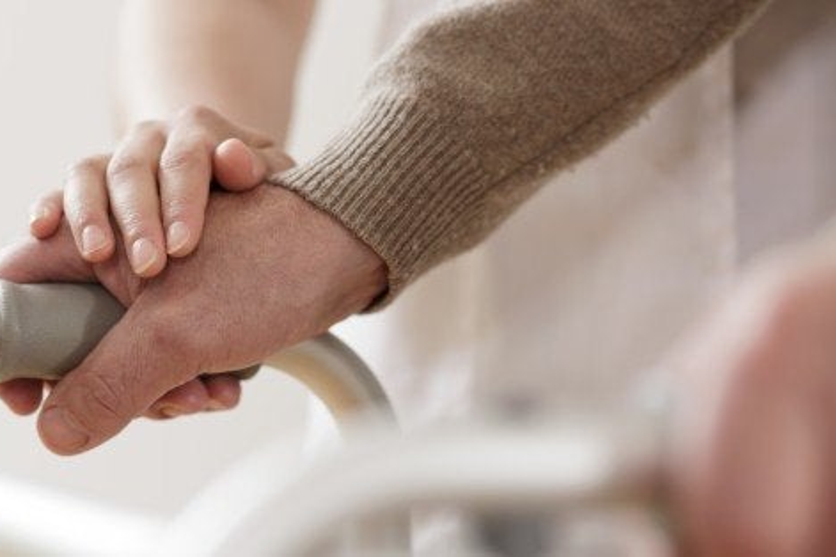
**Question:** Using depth, how far is the grey rubber grip seen at <48, 327> from the ribbed knit cuff seen at <394, 185>?
**Answer:** 183 millimeters

**Question:** which one is more distant the point at <524, 238> or the point at <102, 206>
**Answer:** The point at <524, 238>

**Question:** From the point at <524, 238>, how far is the point at <824, 304>?
**Answer:** 752 millimeters

